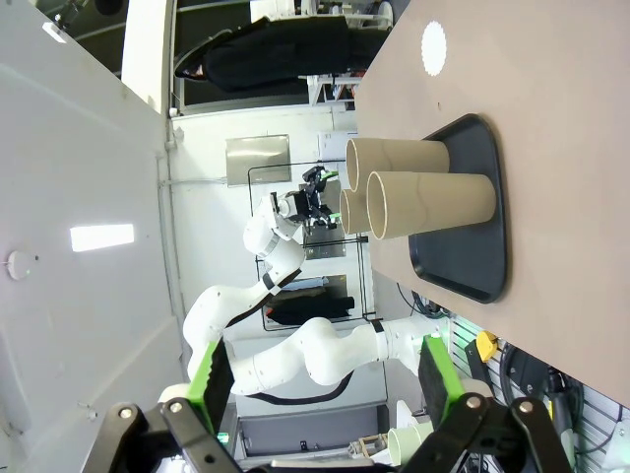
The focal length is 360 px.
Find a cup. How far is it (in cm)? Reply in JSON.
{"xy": [408, 202], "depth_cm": 40.4}
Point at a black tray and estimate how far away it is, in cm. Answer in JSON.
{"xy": [463, 260], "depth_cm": 53.6}
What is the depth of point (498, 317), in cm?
44.5
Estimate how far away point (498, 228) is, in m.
0.43
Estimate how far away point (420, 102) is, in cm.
62.0
